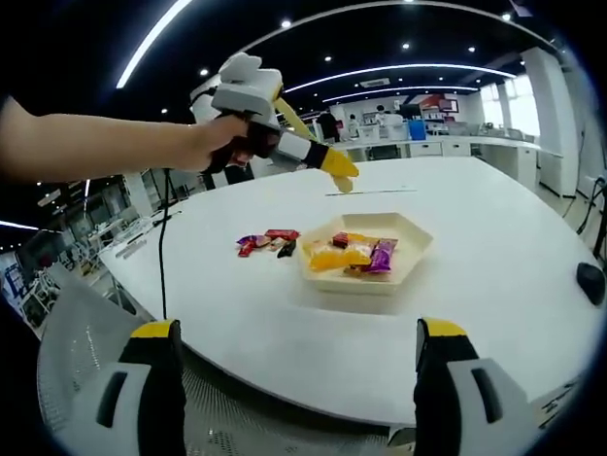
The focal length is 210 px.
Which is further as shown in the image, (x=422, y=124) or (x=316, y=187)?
(x=422, y=124)

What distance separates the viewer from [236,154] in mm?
227

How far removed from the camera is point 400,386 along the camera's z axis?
0.121 metres

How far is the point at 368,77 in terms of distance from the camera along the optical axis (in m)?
4.473

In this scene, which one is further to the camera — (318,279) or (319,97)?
(319,97)

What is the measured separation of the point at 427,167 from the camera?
28.96 inches

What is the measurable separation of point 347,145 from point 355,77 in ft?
12.579

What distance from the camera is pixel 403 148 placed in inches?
101.66

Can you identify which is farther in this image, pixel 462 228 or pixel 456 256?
pixel 462 228

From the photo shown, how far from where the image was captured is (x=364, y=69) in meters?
3.673

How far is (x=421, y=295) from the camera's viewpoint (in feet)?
0.686

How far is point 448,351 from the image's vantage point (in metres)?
0.058

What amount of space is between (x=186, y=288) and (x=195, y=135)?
291mm

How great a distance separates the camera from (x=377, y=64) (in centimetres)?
349.2

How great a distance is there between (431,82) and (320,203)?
6.784 meters

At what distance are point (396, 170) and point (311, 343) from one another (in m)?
0.788

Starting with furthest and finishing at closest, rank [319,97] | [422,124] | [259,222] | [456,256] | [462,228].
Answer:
[319,97]
[422,124]
[259,222]
[462,228]
[456,256]

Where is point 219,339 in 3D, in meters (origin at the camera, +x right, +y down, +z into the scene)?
(-0.106, 0.142, 0.217)

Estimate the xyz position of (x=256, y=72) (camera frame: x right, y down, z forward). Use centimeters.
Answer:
(-5.0, -17.2, 17.3)

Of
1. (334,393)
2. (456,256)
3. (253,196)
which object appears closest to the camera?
(334,393)

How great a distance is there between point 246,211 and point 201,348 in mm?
569

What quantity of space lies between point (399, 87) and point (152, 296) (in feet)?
22.904

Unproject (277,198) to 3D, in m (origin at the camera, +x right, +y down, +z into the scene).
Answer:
(-0.100, -0.112, 0.772)
